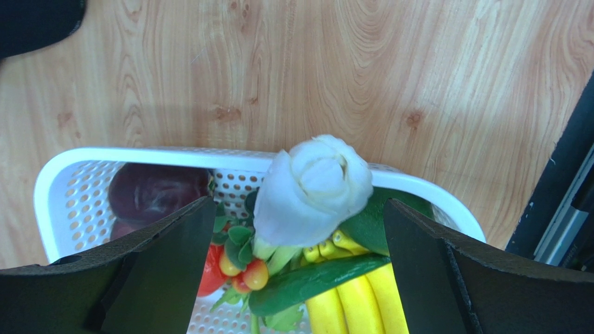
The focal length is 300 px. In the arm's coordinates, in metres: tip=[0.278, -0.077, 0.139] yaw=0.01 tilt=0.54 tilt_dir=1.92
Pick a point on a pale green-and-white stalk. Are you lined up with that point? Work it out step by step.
Pale green-and-white stalk: at (313, 184)
Where the gripper would land: (299, 208)
Gap right in the picture ≈ 0.007 m
Gap up in the picture ≈ 0.017 m
Picture right, in the arm's axes = (cos(yaw), sin(yaw)) = (cos(0.01), sin(0.01)) = (1.000, 0.010)
Picture up, in the arm's axes = (-sin(yaw), cos(yaw)) = (-0.010, 1.000)
Move = gap right × picture right + gap up × picture up = 0.007 × (1.000, 0.010) + 0.017 × (-0.010, 1.000) = (0.007, 0.017) m
Goal = tip + move = (0.278, -0.077) + (0.007, 0.017) = (0.285, -0.060) m
Length of the move = √(0.007² + 0.017²) = 0.018 m
Lined up (within 0.02 m)? 0.018 < 0.02, so yes
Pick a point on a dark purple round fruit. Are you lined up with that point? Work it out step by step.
Dark purple round fruit: at (157, 191)
Where the gripper would land: (299, 208)
Gap right in the picture ≈ -0.131 m
Gap up in the picture ≈ -0.035 m, after correcting for the viewing angle (in raw pixels, the point is above the landing spot)
Picture right, in the arm's axes = (cos(yaw), sin(yaw)) = (cos(0.01), sin(0.01)) = (1.000, 0.010)
Picture up, in the arm's axes = (-sin(yaw), cos(yaw)) = (-0.010, 1.000)
Move = gap right × picture right + gap up × picture up = -0.131 × (1.000, 0.010) + (-0.035) × (-0.010, 1.000) = (-0.131, -0.036) m
Goal = tip + move = (0.278, -0.077) + (-0.131, -0.036) = (0.147, -0.113) m
Length of the move = √((-0.131)² + (-0.036)²) = 0.136 m
Lined up (within 0.02 m)? 0.136 ≥ 0.02, so no
